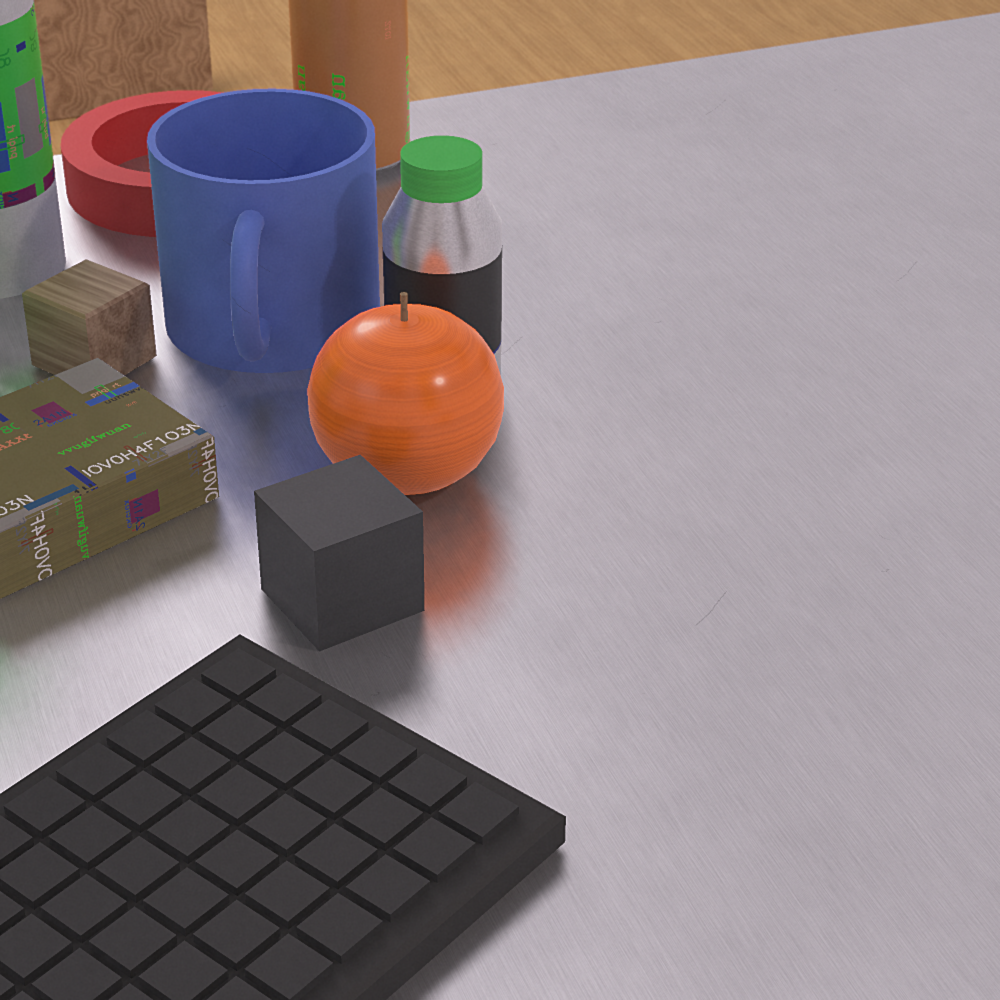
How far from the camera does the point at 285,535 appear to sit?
65.7 cm

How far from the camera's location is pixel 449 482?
28.43 inches

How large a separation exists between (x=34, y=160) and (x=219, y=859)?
377 mm

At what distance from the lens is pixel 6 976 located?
53.1cm

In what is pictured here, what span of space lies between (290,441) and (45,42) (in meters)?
2.609

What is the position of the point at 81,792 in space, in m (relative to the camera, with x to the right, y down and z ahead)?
(-0.119, 0.083, 0.587)

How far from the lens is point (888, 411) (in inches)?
30.95

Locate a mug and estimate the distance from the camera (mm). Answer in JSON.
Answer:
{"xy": [264, 225], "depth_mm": 771}

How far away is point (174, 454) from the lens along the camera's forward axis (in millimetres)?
711

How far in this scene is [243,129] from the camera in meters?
0.837

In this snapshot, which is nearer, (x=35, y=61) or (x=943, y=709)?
(x=943, y=709)

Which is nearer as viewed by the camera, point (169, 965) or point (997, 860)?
point (169, 965)

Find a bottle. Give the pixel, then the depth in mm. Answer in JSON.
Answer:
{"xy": [445, 236], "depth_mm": 752}

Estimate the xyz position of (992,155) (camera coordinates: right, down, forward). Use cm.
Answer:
(23.2, -16.2, 97.5)

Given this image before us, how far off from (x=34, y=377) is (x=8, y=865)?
0.944 ft

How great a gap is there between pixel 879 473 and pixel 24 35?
371 millimetres

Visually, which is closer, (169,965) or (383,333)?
(169,965)

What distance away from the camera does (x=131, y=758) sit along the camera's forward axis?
59.9 centimetres

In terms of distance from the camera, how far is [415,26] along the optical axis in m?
3.620
